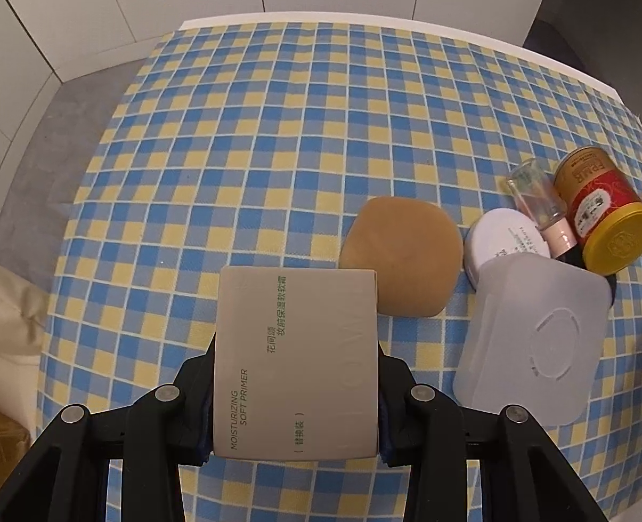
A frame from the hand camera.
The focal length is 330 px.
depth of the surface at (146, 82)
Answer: 0.219 m.
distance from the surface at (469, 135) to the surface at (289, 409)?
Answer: 0.210 m.
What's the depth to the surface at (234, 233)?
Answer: 0.175 m.
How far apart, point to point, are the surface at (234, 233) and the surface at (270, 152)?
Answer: 0.057 m.
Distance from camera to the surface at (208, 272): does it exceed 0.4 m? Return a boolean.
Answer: False
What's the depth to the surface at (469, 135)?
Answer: 0.202 m.
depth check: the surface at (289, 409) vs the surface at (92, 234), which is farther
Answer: The surface at (92, 234).
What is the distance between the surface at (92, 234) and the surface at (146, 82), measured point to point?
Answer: 0.143 m.
